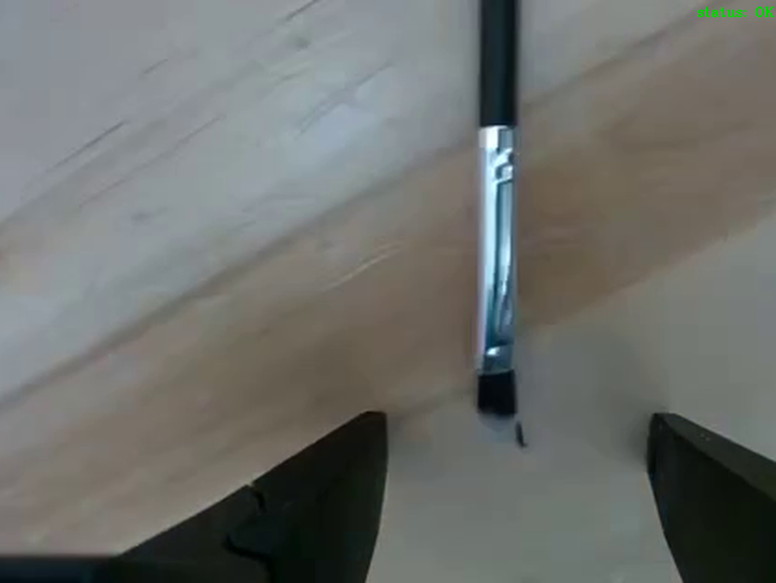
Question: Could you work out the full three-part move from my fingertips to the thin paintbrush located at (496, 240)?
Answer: left by 0.5 cm, up by 3.5 cm, forward by 0.7 cm

